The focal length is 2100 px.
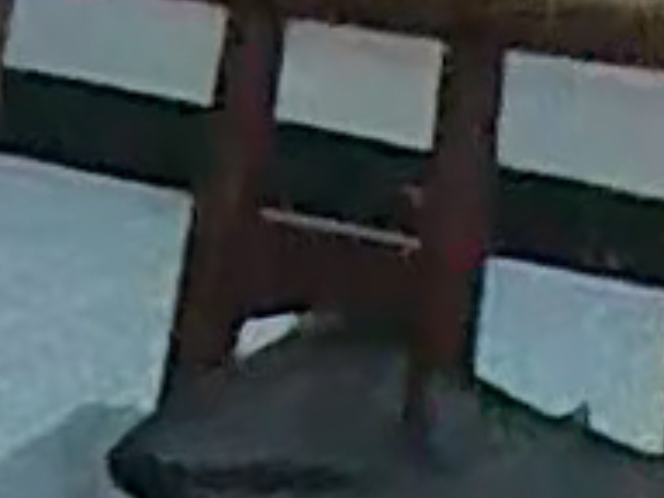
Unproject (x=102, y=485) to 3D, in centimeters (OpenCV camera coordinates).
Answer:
(-7.2, 7.5, 68.4)

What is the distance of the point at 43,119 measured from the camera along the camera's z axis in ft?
5.32

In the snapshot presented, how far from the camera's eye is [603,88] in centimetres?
159.6

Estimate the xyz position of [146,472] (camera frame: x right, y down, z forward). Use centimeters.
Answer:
(-5.7, 6.9, 66.9)

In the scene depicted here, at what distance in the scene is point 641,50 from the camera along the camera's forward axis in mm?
750

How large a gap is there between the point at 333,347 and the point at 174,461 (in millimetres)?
91

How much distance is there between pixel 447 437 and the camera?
693 mm

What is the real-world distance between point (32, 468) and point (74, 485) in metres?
0.01

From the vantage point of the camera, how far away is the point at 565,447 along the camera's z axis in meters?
0.68

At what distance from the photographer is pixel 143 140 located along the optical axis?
159.0 cm

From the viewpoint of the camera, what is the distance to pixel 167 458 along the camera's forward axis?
2.182ft

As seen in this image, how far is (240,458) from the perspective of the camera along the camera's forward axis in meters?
0.66

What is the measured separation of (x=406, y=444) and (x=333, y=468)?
0.03 metres

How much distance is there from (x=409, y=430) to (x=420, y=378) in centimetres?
3.6

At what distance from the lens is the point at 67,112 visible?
1.63 metres

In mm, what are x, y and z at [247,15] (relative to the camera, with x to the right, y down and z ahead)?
(-31, -87, 792)

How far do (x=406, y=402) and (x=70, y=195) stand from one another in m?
0.98

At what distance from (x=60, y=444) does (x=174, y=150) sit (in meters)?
0.95
